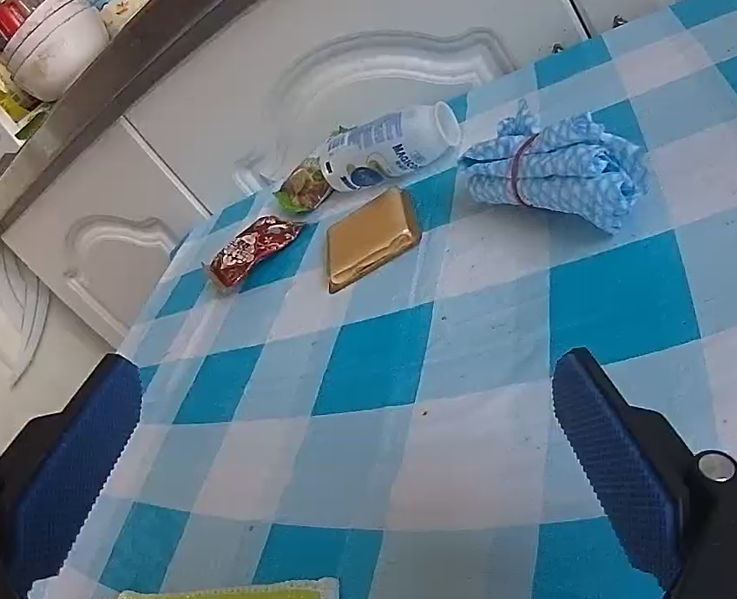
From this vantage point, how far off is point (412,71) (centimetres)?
about 39 centimetres
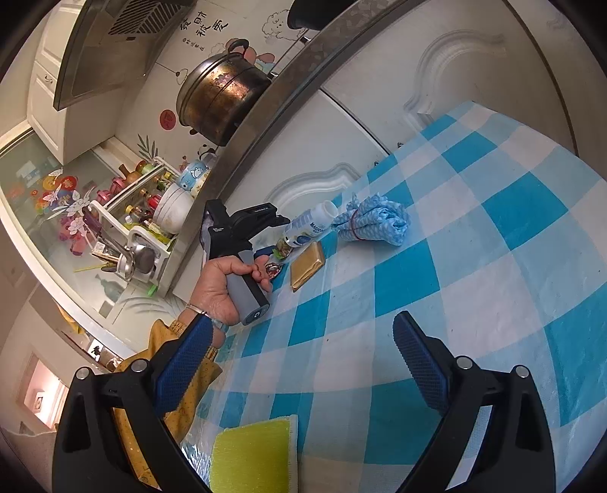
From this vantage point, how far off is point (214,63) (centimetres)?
about 41 centimetres
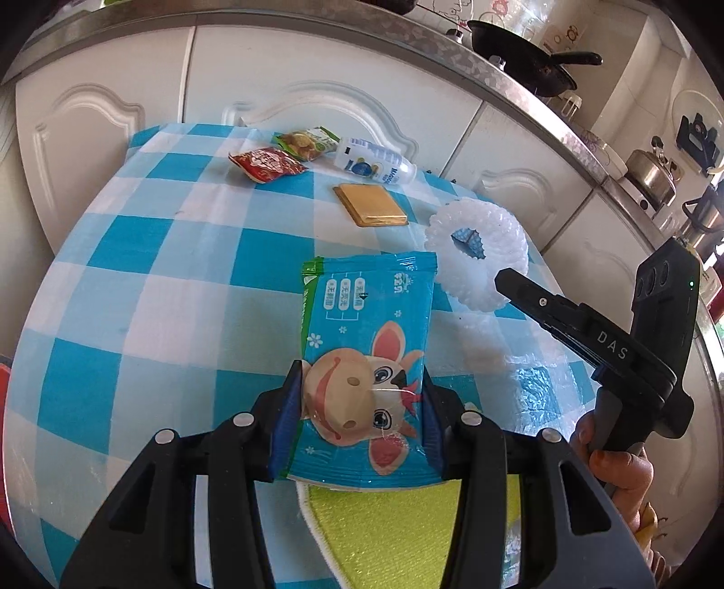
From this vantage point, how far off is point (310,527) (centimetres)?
about 9 centimetres
